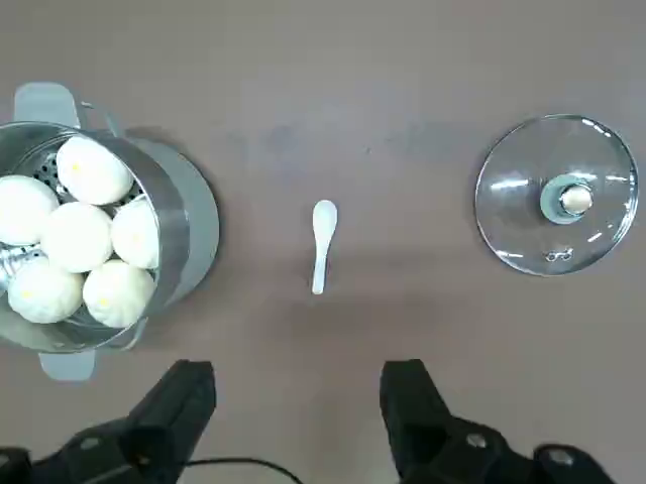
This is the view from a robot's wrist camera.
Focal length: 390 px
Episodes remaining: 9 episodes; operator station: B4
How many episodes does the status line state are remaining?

9 episodes

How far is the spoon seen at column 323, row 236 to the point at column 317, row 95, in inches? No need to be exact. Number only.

8

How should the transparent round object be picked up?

It should be grasped gently by its central knob, since the clear part may be breakable.

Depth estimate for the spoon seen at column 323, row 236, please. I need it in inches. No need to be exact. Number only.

23

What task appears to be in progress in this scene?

A two-armed robot appears to be preparing to handle cookware and food on a table, possibly to cover it.

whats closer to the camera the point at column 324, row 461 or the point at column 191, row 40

point at column 191, row 40

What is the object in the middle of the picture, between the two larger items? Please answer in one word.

Spoon

